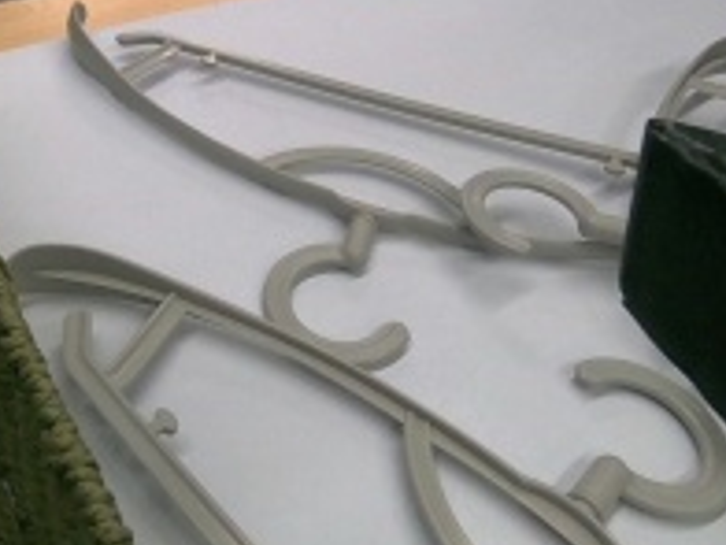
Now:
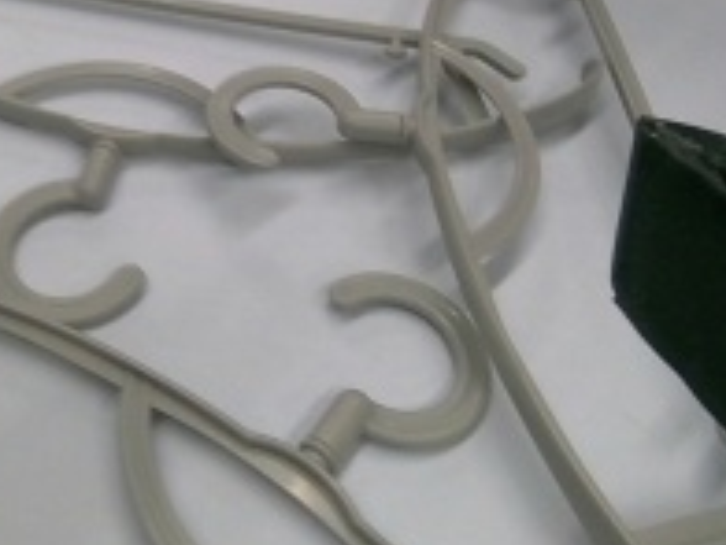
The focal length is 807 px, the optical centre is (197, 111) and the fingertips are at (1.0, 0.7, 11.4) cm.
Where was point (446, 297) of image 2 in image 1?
[687, 392]
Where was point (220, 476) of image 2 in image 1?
[497, 511]
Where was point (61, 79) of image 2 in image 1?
[315, 159]
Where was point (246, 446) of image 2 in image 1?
[519, 488]
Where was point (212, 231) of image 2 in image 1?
[464, 304]
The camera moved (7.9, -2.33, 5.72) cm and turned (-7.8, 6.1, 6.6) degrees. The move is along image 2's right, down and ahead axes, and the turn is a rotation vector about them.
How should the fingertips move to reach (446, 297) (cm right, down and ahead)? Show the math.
Same point in image 1: (687, 392)
Lens distortion: small
Without the rotation = (687, 392) rotated by (7.8, -6.1, -6.6) degrees = (583, 214)
Disparity in x = 583 − 446 = 137 px
Pixels from centre = 583 − 197 = 386 px
Depth = (focal length × move right − pixels from centre × move ahead) / disparity = (807 × 7.9 − 386 × 5.72) / 137 = (6375.3 − 2207.92) / 137 = 4167.38 / 137 = 30.4 cm
Right of the camera = (x − centre x) × depth / focal length = (446 − 197) × 30.4 / 807 = 9.4 cm
Down from the camera = (y − centre y) × depth / focal length = (297 − 111) × 30.4 / 807 = 7.0 cm
Offset = (right, down, depth) − fingertips = (9.4, 7.0, 30.4) − (1.0, 0.7, 11.4) = (8.4, 6.3, 19.0) cm
Between the fingers? no
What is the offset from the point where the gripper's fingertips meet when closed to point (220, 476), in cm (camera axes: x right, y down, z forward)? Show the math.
Same point in image 1: (497, 511)
Lens distortion: small
Without the rotation = (497, 511) rotated by (7.8, -6.1, -6.6) degrees = (424, 343)
Disparity in x = 424 − 220 = 204 px
Pixels from centre = 424 − 197 = 227 px
Depth = (focal length × move right − pixels from centre × move ahead) / disparity = (807 × 7.9 − 227 × 5.72) / 204 = (6375.3 − 1298.44) / 204 = 5076.86 / 204 = 24.9 cm
Right of the camera = (x − centre x) × depth / focal length = (220 − 197) × 24.9 / 807 = 0.7 cm
Down from the camera = (y − centre y) × depth / focal length = (476 − 111) × 24.9 / 807 = 11.3 cm
Offset = (right, down, depth) − fingertips = (0.7, 11.3, 24.9) − (1.0, 0.7, 11.4) = (-0.3, 10.6, 13.5) cm
Between the fingers? no
